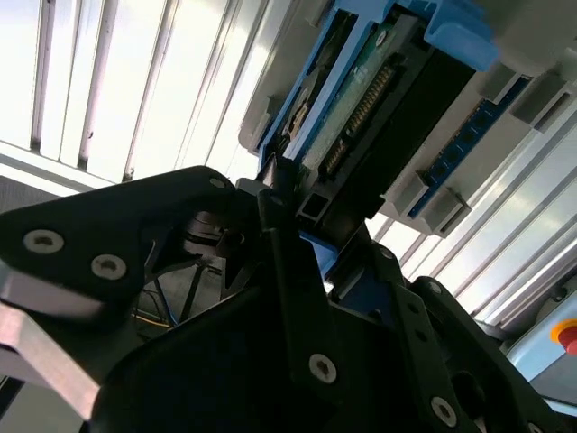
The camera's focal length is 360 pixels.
- Say the depth of point (x=114, y=102).
- 289 mm
- how far away is point (x=337, y=279) from the camera in this shot
- 131 mm
- What is the true 3D distance from point (x=114, y=102) to point (x=390, y=13)?
- 252 mm
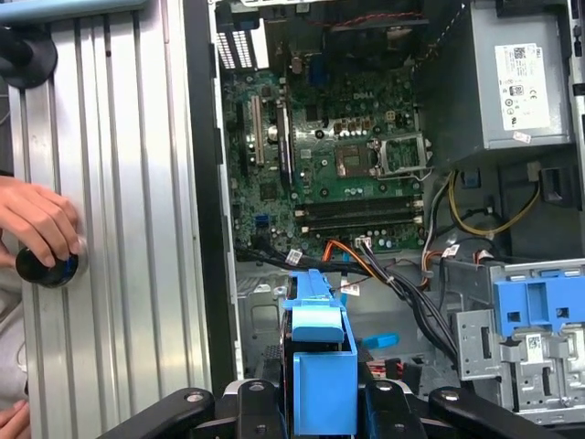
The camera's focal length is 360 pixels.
- Say the depth of point (x=126, y=49).
- 487 mm
- how far away is point (x=131, y=412) from the camera in this shot
- 473 mm
- What is the true 3D distance from point (x=362, y=50) to point (x=15, y=136)?
- 464 mm
